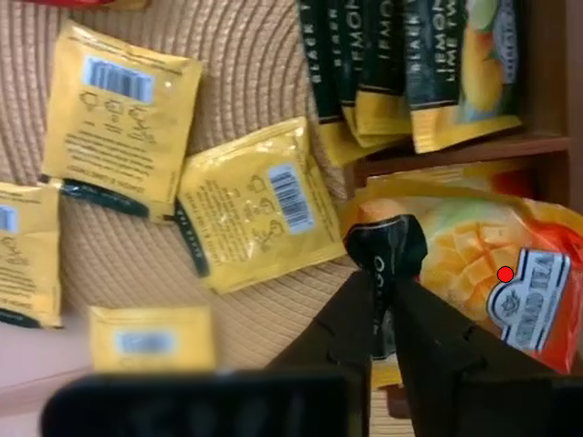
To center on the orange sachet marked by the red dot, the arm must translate right.
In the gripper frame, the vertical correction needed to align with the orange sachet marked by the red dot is 1 cm up.
